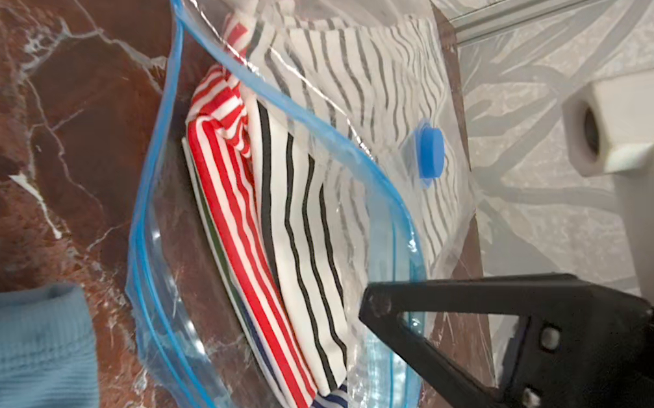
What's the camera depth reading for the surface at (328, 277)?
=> 26.5 cm or so.
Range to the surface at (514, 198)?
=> The depth is 69.2 cm.
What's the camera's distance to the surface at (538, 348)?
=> Around 17.2 cm.
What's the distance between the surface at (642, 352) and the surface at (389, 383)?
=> Around 8.9 cm.
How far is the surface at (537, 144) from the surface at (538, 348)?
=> Around 56.8 cm.
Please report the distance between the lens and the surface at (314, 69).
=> Roughly 26.7 cm.
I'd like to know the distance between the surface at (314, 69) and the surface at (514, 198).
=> About 50.5 cm.
